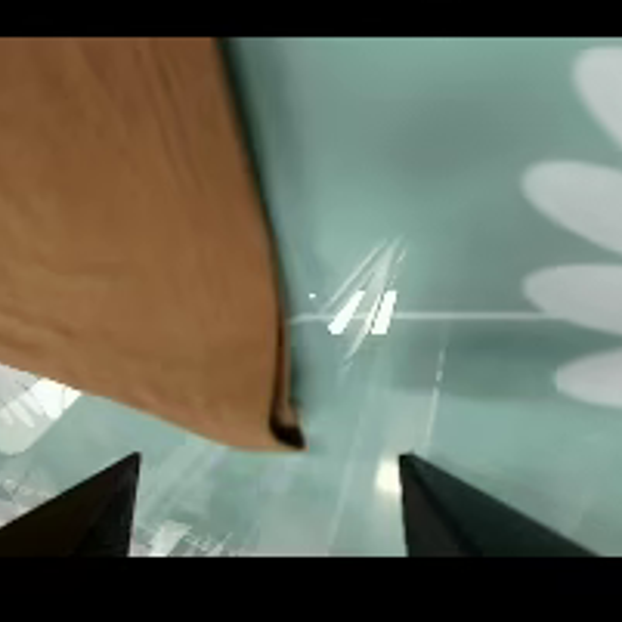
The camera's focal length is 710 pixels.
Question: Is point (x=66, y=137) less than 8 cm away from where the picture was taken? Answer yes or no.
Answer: No

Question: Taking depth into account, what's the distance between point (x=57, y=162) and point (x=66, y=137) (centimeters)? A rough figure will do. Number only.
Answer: 1

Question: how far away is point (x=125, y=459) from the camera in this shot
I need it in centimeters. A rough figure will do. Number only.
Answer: 18

